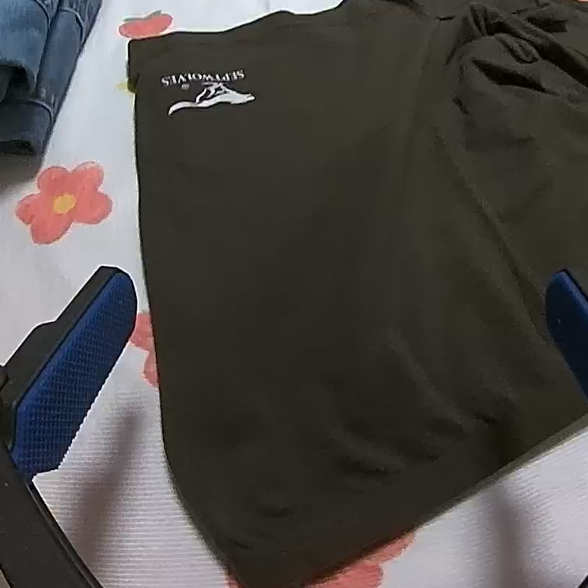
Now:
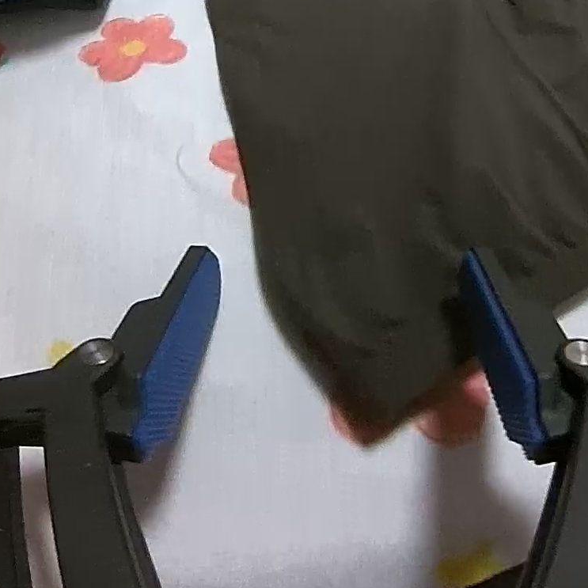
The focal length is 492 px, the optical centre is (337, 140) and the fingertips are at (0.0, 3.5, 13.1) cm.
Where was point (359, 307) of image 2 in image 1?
[245, 498]
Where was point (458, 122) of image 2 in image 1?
[376, 284]
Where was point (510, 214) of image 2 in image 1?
[414, 396]
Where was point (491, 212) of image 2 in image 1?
[392, 395]
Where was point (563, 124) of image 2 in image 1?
[503, 267]
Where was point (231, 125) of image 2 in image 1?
[147, 296]
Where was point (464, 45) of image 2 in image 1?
[397, 182]
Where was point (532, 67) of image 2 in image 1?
[478, 194]
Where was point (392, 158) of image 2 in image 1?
[299, 335]
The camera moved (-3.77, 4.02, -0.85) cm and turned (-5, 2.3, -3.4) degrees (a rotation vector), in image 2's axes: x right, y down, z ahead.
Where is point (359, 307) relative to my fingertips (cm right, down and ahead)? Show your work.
In image 1: (245, 498)
Lens distortion: too large to triangulate
Estimated depth ≈ 11.8 cm
Right of the camera ≈ 0.5 cm
Down from the camera ≈ 4.2 cm
Offset = (right, down, depth) - fingertips = (0.5, 4.2, 11.8) - (0.0, 3.5, 13.1) = (0.5, 0.7, -1.3) cm
Would the fingertips close on that exact spot? yes
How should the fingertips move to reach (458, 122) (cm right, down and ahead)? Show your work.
In image 1: (376, 284)
Lens distortion: small
Without the rotation = (376, 284) rotated by (5, -2.3, 3.4) degrees = (348, 240)
Disparity in y = 240 - 122 = 118 px
Pixels from centre = 240 - 140 = 100 px
Depth = (focal length · move down - pixels from centre · move ahead) / disparity = (492 · 4.02 - 100 · (-0.85)) / 118 = (1977.84 - (-85)) / 118 = 2062.84 / 118 = 17.5 cm
Right of the camera = (x - centre x) · depth / focal length = (458 - 337) · 17.5 / 492 = 4.3 cm
Down from the camera = (y - centre y) · depth / focal length = (122 - 140) · 17.5 / 492 = -0.6 cm
Offset = (right, down, depth) - fingertips = (4.3, -0.6, 17.5) - (0.0, 3.5, 13.1) = (4.3, -4.1, 4.4) cm
Would the fingertips close on that exact spot? no
